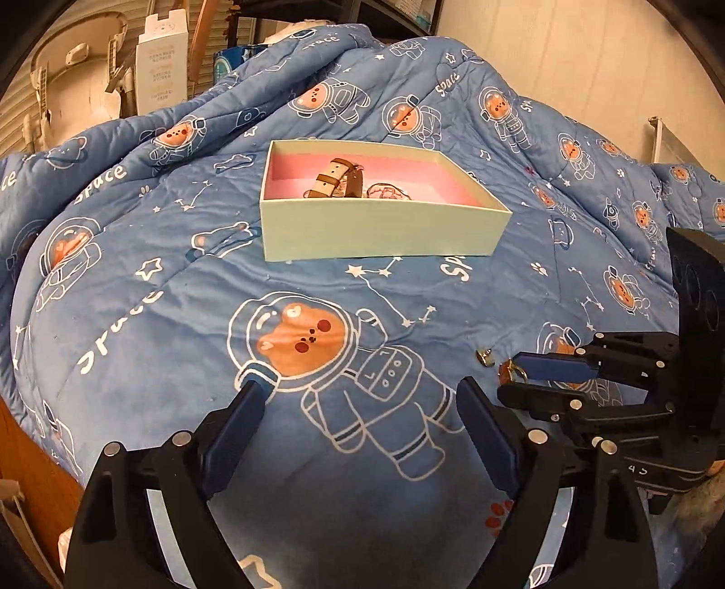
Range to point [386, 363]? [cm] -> 14.1 centimetres
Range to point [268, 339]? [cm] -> 13.9 centimetres
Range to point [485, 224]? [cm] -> 20.6 centimetres
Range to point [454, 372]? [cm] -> 14.4 centimetres
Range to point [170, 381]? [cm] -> 10.8 centimetres
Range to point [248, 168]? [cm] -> 28.6 centimetres
